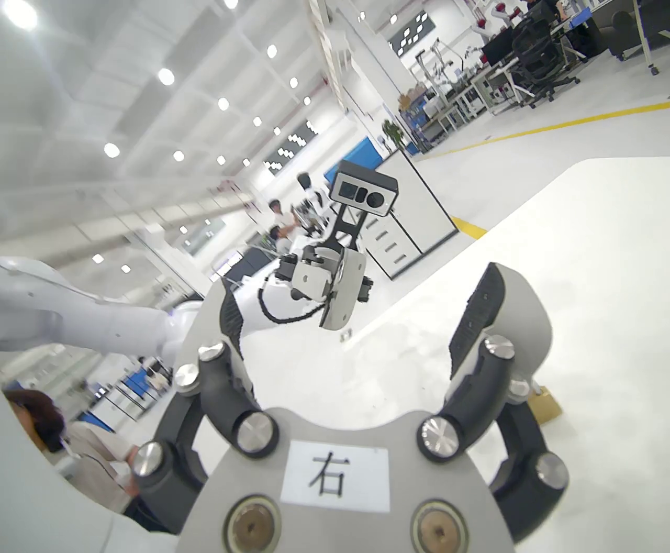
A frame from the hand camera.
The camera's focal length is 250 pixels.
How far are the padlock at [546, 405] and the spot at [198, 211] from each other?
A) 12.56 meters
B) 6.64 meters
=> B
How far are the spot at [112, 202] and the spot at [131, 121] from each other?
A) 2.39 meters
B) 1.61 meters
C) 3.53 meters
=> B
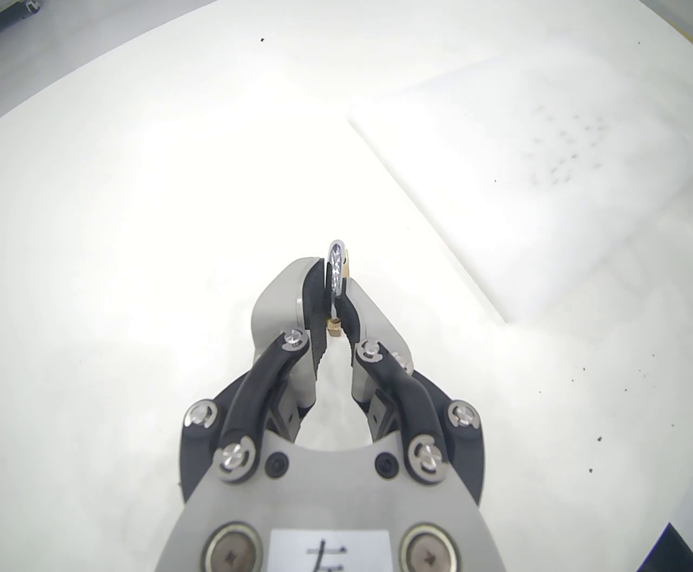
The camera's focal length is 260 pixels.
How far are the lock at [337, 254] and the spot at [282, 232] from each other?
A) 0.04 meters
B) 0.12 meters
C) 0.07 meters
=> C
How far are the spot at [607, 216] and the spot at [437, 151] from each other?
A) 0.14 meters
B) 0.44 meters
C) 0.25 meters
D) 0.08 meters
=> A
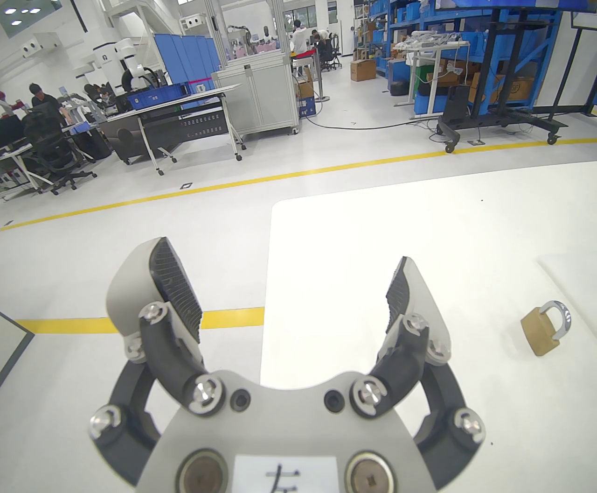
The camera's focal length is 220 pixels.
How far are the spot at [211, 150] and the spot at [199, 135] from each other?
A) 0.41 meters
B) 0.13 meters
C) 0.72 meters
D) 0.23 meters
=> A
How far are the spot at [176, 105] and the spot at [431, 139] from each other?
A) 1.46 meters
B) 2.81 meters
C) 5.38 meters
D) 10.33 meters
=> B
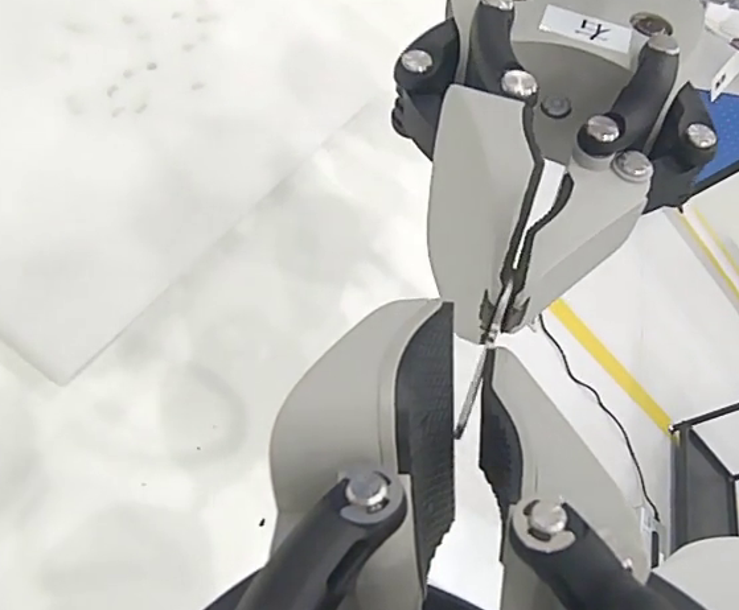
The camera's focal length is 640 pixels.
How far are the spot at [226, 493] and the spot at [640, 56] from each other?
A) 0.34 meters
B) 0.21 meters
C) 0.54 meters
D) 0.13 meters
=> B
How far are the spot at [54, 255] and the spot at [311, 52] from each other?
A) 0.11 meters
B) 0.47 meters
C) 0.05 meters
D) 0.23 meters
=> D
